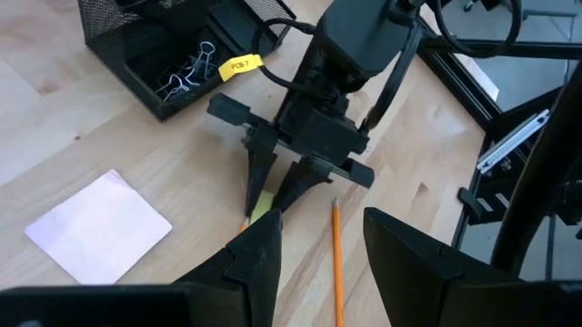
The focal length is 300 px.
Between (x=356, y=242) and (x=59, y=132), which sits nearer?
(x=59, y=132)

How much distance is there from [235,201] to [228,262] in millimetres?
245

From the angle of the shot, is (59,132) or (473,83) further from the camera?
(473,83)

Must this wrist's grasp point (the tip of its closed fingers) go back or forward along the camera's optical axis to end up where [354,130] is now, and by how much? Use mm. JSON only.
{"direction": "forward", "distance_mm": 143}

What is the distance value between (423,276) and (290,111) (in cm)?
22.5

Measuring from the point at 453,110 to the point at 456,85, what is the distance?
0.05 m

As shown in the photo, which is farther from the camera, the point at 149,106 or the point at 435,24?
the point at 435,24

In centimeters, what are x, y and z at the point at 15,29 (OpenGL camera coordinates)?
(-25.0, 12.3, -26.3)

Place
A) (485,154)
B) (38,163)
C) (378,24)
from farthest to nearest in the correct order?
(485,154), (38,163), (378,24)

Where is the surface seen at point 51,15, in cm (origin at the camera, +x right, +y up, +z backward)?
(-23.3, 14.6, -28.2)

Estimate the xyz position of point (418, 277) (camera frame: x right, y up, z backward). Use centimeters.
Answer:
(2.9, -2.6, -6.8)

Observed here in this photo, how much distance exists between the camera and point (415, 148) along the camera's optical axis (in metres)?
0.48

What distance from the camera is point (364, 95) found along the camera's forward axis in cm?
46.4

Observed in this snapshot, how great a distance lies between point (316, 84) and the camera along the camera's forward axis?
10.46 inches

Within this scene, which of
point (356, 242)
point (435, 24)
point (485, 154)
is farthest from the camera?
point (435, 24)

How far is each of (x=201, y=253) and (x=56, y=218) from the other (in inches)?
4.64

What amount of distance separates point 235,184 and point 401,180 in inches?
10.02

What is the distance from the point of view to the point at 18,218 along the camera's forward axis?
22.2 cm

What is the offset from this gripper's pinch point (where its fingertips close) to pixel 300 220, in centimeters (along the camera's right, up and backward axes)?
(-0.2, -4.2, -22.7)

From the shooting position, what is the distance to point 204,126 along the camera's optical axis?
31.8cm

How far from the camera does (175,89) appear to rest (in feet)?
1.00

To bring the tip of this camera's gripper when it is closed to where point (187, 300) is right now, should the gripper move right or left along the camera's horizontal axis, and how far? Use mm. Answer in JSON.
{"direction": "left", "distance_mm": 23}

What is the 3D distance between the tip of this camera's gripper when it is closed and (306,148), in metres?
0.15

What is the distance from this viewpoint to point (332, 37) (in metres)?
0.21

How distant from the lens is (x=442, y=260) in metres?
0.07

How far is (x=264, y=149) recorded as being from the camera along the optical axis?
0.28 metres

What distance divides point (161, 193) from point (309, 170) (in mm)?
144
